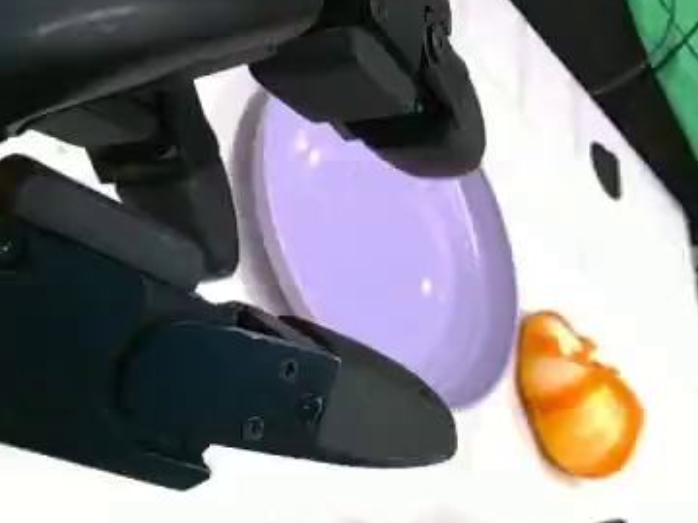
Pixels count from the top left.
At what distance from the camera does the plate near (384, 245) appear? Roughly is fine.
That's 41 cm.
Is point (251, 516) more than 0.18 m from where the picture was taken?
yes
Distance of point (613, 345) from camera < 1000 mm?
yes
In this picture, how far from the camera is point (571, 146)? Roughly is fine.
66 cm, roughly.
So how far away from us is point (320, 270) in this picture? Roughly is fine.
Approximately 36 cm.
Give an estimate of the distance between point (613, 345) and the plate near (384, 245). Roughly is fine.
They're about 27 cm apart.
